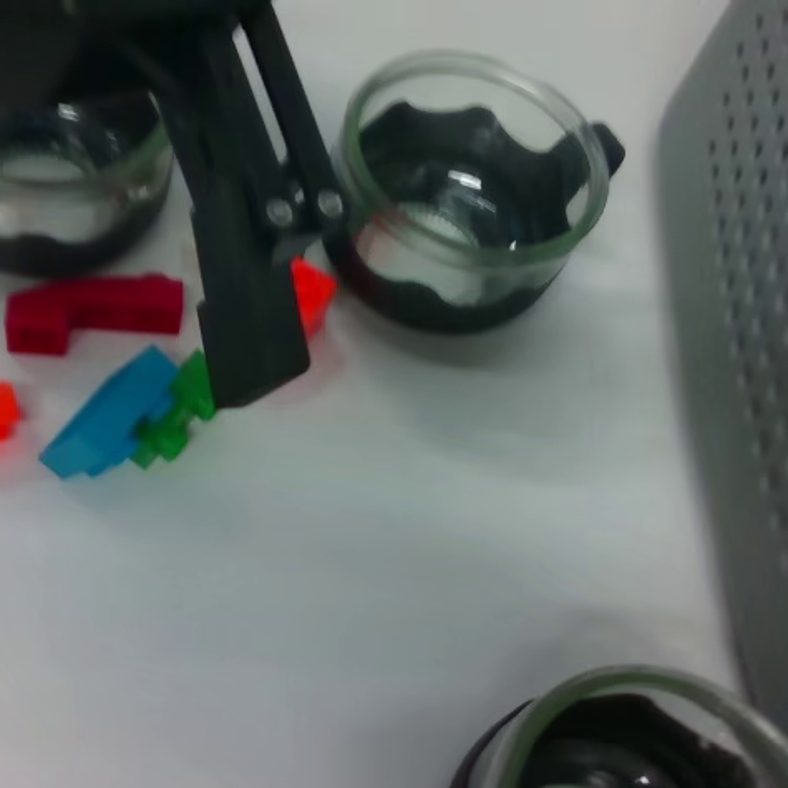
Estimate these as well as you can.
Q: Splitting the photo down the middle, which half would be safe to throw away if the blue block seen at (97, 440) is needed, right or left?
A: right
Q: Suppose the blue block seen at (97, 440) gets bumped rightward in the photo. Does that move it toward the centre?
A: yes
